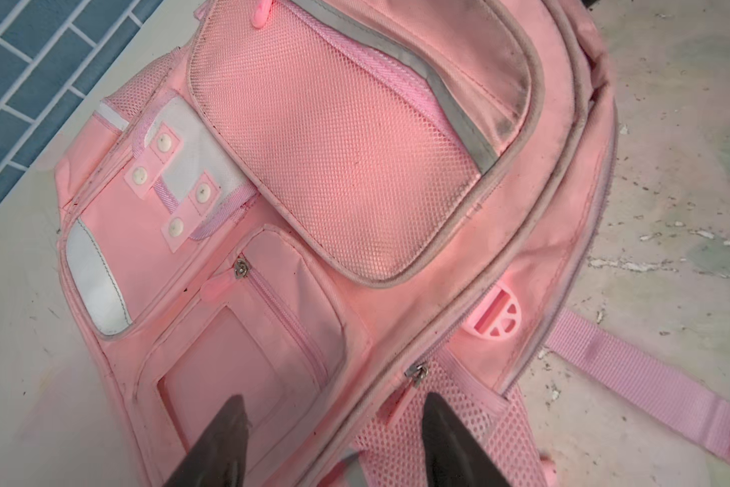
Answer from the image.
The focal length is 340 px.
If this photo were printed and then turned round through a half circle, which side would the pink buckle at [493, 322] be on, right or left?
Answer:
left
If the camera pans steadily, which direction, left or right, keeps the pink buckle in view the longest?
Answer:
right
